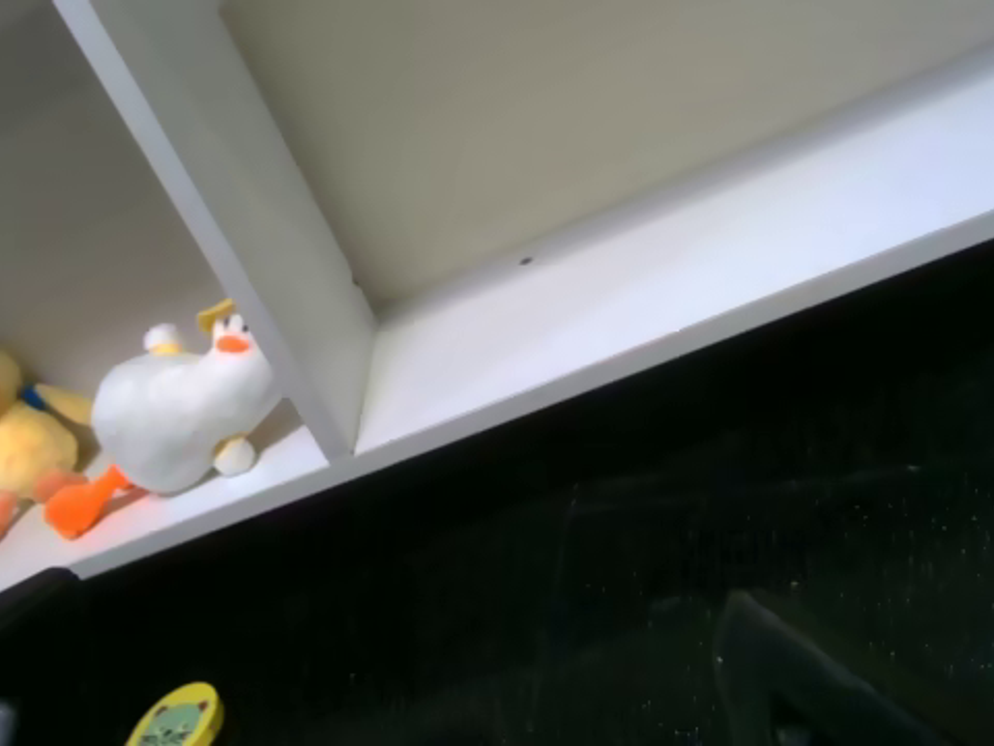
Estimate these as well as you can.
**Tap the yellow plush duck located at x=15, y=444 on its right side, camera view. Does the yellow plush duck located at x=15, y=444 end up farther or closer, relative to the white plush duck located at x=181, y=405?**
farther

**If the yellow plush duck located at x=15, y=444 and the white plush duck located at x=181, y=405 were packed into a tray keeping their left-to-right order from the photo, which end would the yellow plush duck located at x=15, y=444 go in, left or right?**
left

